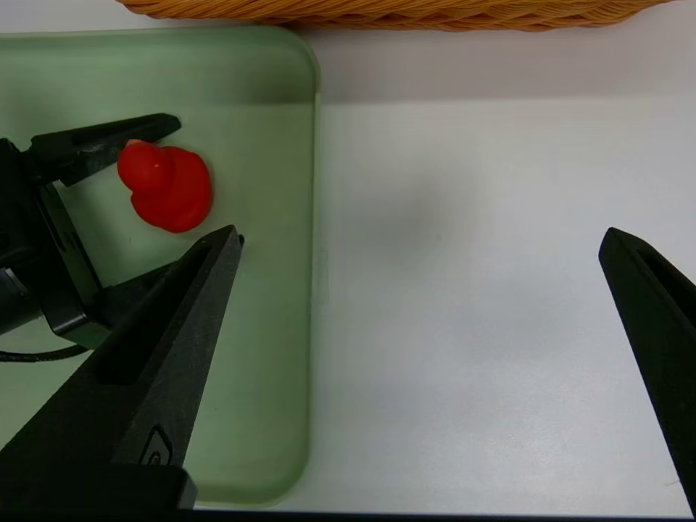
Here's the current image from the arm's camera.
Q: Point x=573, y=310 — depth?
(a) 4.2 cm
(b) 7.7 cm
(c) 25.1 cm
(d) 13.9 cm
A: c
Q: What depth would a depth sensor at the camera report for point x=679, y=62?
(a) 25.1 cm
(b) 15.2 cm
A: a
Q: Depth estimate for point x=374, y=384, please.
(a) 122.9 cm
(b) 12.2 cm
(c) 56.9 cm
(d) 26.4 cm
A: d
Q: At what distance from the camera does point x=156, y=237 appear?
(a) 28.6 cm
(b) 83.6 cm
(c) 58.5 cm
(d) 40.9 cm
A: a
